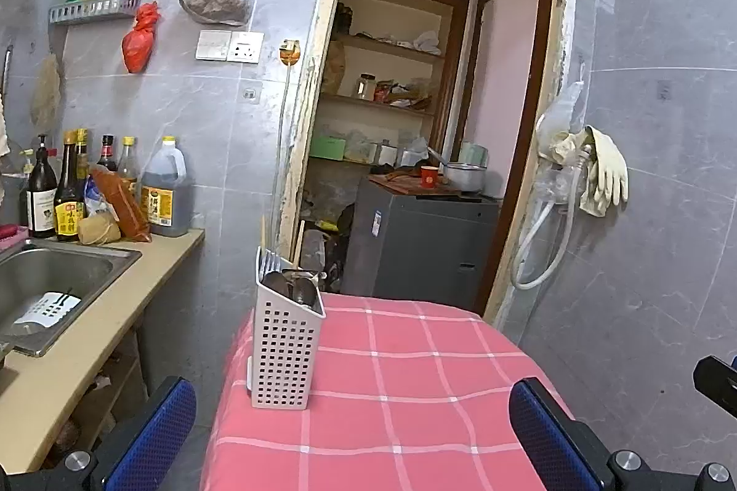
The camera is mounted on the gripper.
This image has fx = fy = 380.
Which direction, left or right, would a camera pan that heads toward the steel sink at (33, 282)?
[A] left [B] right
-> [A] left
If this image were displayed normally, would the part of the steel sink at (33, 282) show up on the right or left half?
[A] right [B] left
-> [B] left
